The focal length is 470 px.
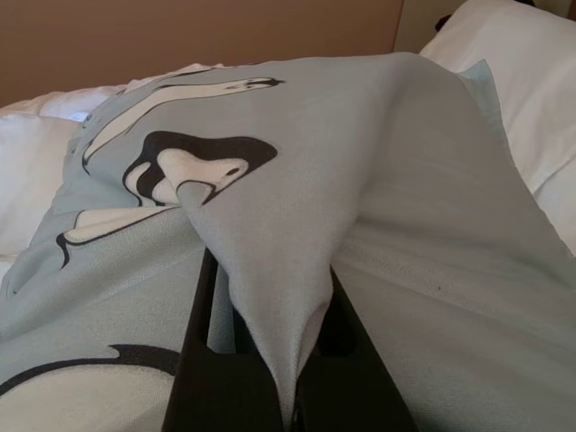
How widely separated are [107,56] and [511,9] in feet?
5.565

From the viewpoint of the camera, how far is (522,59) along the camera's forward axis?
0.916 meters

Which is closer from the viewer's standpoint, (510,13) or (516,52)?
(516,52)

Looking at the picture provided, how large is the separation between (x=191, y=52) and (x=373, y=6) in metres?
0.837

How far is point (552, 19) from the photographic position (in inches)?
38.55

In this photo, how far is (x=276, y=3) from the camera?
2.098 m

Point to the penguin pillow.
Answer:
(413, 190)

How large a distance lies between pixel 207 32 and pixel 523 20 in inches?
57.11

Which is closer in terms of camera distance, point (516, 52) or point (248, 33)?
point (516, 52)

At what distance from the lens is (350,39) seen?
2.216 m

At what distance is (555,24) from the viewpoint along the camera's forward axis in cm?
94.7

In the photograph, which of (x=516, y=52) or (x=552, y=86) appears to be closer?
(x=552, y=86)

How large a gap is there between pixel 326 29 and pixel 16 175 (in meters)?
1.681

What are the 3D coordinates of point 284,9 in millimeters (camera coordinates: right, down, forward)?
(-26, -919, 2112)

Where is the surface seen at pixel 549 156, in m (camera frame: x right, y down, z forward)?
(0.427, -0.097, 0.832)

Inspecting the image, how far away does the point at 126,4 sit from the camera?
2017mm

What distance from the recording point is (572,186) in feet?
2.631

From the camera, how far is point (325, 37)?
2.197m
